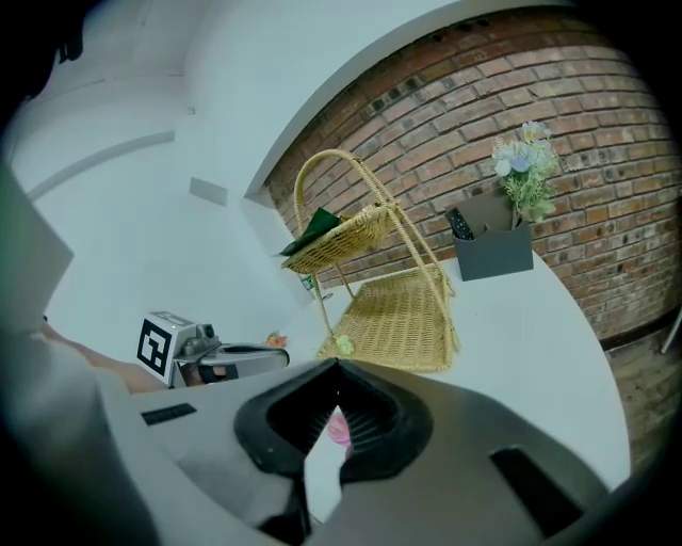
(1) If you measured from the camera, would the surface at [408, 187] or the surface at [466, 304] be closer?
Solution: The surface at [466, 304].
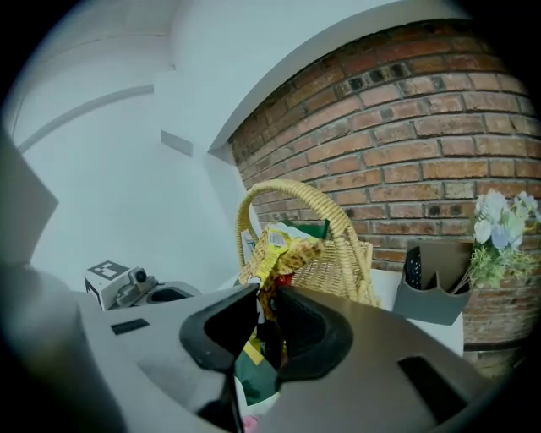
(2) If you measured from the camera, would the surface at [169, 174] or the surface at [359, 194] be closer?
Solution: The surface at [359, 194].
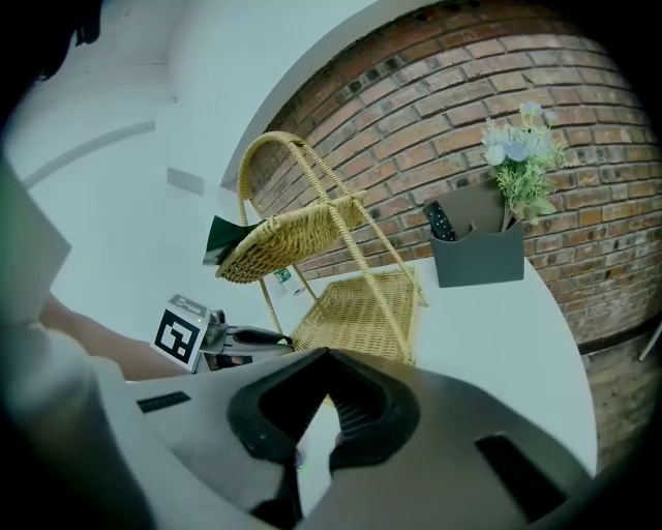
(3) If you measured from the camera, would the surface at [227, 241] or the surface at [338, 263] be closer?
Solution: The surface at [227, 241].
